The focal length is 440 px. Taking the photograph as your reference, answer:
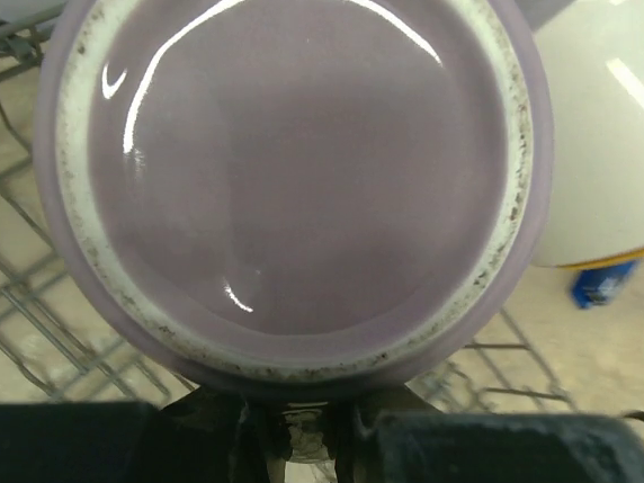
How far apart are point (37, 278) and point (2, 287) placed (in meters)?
0.019

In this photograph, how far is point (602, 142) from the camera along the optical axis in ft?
0.913

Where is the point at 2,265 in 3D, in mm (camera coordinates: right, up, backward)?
(-198, -15, -277)

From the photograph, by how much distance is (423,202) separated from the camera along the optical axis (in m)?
0.089

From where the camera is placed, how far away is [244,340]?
85 millimetres

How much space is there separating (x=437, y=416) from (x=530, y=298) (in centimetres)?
49.6

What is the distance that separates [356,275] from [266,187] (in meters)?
0.026

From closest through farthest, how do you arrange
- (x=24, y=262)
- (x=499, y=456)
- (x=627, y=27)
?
(x=499, y=456)
(x=627, y=27)
(x=24, y=262)

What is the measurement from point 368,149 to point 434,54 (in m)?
0.023

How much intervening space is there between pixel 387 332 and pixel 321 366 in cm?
1.4

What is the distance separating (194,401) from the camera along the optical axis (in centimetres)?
7.9

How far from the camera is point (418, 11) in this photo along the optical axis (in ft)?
0.284

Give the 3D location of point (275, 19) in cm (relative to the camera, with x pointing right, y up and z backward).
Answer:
(-0.9, 4.5, -9.0)

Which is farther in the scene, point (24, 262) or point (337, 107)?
point (24, 262)

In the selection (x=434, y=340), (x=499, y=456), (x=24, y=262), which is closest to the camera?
(x=499, y=456)

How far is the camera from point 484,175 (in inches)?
3.42

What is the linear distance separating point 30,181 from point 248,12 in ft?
0.889

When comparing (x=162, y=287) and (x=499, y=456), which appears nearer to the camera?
(x=499, y=456)

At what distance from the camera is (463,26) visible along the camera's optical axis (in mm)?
84

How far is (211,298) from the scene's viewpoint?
0.089 metres

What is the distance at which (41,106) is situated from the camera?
0.083 meters

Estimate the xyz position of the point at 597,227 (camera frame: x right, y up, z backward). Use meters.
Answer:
(0.200, 0.010, -0.308)
